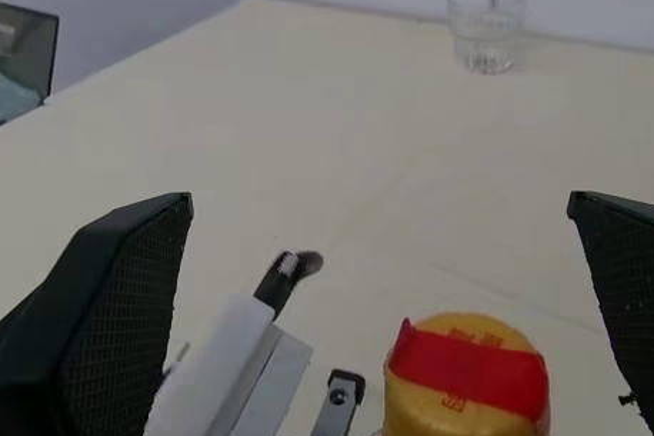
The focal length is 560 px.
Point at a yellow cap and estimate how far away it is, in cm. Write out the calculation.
Position in the image: (463, 399)
Endpoints: (384, 405), (550, 405)
Size in the image = 550 − 384 = 166 px
Actual size ≈ 2.9 cm
Depth = focal length × actual size / size in the image = 560 × 2.9 / 166 = 9.8 cm
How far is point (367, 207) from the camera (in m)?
0.452
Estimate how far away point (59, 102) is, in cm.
70.3
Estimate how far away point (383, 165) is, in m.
0.496
